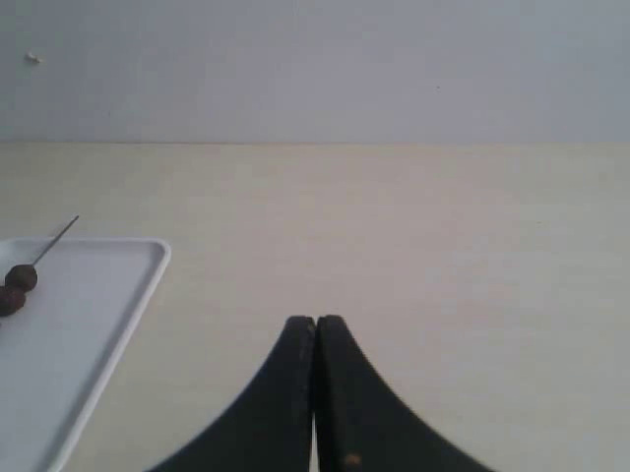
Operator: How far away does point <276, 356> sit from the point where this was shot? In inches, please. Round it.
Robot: 4 in
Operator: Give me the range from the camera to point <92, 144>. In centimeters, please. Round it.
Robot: 69 cm
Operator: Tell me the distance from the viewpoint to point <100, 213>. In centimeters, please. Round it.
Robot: 54 cm
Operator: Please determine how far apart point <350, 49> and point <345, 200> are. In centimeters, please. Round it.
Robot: 19 cm
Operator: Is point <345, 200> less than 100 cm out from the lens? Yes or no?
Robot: Yes
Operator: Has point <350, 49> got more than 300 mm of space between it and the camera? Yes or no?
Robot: Yes
